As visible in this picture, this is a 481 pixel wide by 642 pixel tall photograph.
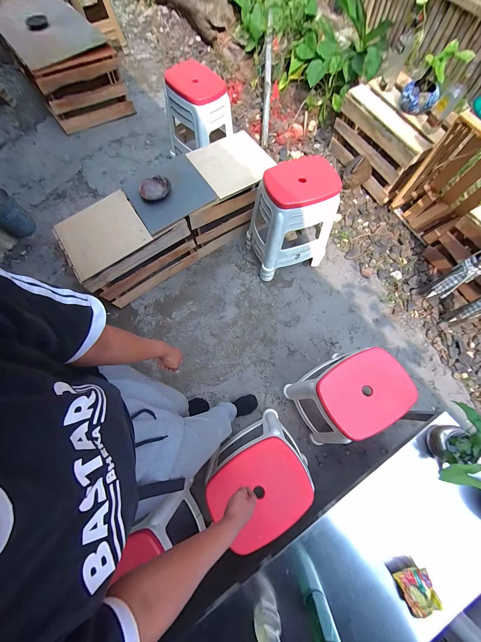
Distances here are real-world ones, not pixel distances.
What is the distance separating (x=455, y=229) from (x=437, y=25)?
64.61 inches

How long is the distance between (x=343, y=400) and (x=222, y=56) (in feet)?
8.76

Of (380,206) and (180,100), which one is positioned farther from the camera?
(380,206)

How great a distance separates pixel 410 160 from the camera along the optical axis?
125.5cm

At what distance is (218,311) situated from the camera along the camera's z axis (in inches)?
56.11

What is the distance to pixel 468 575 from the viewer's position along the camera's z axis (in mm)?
708

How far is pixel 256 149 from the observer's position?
57.76 inches

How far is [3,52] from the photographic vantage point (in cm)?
151.4

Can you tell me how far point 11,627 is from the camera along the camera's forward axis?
15.8 cm

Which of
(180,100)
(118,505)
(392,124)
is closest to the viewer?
(118,505)

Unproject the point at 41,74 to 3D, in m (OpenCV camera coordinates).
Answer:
(-1.109, -1.374, 1.325)

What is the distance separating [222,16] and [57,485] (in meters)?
2.96

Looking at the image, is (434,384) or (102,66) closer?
(434,384)

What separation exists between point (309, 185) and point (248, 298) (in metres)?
0.66

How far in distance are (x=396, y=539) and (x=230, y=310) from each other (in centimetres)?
117.4

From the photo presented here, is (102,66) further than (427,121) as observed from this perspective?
Yes

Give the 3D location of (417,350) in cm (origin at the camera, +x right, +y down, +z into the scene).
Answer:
(96.1, 16.2, 128.6)

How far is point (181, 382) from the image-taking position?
1.31 meters

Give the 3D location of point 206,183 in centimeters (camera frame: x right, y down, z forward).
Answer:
(-18.2, -74.4, 128.9)

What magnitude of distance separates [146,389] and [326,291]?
1176mm

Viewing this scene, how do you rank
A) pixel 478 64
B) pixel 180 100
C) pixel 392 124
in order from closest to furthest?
pixel 180 100
pixel 392 124
pixel 478 64

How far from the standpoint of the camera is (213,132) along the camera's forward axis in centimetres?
136.4

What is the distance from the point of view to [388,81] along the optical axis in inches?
50.16
